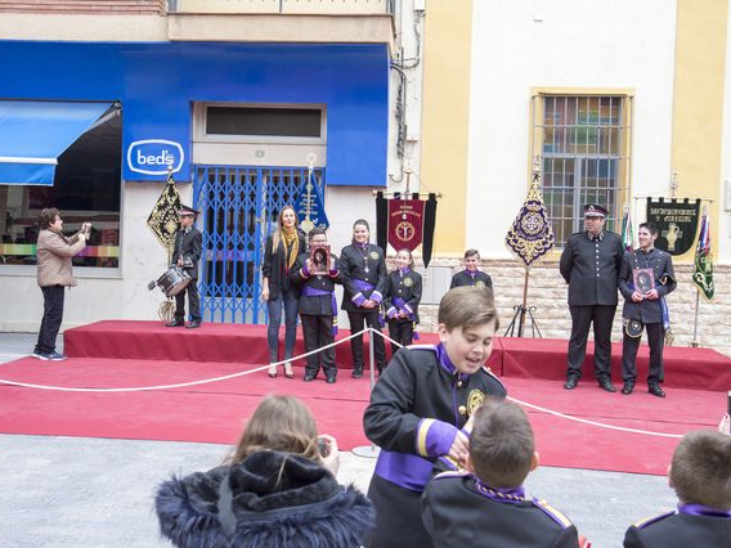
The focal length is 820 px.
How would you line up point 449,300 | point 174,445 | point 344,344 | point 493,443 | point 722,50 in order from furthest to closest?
point 722,50
point 344,344
point 174,445
point 449,300
point 493,443

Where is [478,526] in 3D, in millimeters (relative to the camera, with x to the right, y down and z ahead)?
(284, 638, 2073)

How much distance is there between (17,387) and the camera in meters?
7.70

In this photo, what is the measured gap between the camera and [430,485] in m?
2.23

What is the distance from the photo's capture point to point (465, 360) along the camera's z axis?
101 inches

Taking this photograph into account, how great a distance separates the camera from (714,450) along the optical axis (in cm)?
216

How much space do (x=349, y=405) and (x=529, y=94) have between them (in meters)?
6.54

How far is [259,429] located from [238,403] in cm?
533

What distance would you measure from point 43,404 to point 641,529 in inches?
234

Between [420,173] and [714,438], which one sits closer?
[714,438]

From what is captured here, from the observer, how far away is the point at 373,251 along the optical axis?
350 inches

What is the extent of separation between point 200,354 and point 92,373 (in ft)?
4.68

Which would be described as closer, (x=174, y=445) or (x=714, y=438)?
(x=714, y=438)

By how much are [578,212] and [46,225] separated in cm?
741

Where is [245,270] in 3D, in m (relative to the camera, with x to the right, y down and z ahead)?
(-1.78, -0.05, 12.11)

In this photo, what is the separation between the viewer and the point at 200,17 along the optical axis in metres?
11.4

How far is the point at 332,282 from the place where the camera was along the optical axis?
8.74 meters

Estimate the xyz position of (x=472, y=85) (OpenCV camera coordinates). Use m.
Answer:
(1.58, -2.77, 12.09)

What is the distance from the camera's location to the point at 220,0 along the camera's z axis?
12339mm

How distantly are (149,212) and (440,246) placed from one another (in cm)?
431

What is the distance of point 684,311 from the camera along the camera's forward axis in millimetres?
11833

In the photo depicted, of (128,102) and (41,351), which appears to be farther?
(128,102)

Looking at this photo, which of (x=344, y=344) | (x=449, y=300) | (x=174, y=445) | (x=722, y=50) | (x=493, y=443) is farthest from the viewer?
(x=722, y=50)
